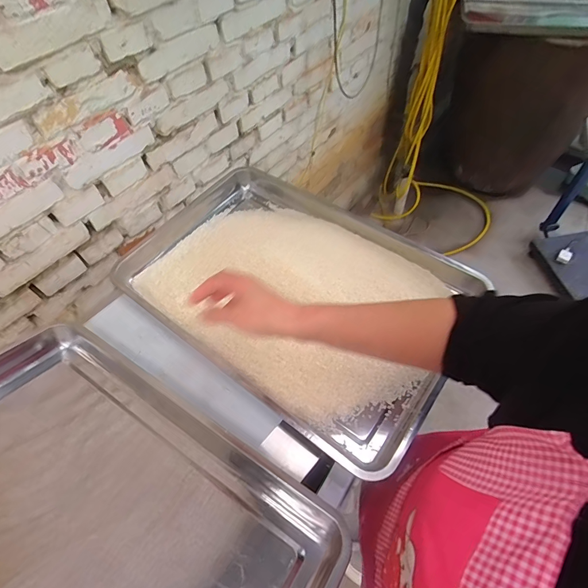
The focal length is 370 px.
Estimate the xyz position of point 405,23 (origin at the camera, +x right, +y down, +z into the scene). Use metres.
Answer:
(0.471, -1.138, 1.548)

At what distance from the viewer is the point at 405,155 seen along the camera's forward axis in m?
1.94

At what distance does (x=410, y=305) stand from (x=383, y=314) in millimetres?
36

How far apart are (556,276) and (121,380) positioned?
207.3cm

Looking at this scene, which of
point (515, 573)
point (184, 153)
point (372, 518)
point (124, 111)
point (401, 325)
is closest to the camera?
point (515, 573)

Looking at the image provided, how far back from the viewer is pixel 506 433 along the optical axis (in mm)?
268

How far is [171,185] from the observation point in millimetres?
1040

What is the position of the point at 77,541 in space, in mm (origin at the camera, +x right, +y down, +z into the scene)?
(-266, 304, 450)

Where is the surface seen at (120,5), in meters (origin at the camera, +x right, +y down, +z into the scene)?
(-0.345, -0.573, 0.730)

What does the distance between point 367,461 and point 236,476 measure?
0.19m

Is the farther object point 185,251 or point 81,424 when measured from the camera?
point 185,251

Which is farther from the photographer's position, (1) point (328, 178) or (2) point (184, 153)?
(1) point (328, 178)

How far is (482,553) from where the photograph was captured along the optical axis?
0.722ft

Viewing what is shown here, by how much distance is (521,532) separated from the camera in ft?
0.70

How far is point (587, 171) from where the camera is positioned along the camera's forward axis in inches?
79.78

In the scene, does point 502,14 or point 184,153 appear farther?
point 502,14

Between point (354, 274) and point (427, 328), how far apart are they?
265 mm

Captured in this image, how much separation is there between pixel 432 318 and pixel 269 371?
0.900ft

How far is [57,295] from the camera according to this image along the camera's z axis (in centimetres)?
94.9

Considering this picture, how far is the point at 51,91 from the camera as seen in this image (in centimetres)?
71.2

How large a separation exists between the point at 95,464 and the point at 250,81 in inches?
40.79

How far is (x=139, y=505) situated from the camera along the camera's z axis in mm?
484

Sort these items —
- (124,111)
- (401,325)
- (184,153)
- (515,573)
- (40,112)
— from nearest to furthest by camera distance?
(515,573) < (401,325) < (40,112) < (124,111) < (184,153)
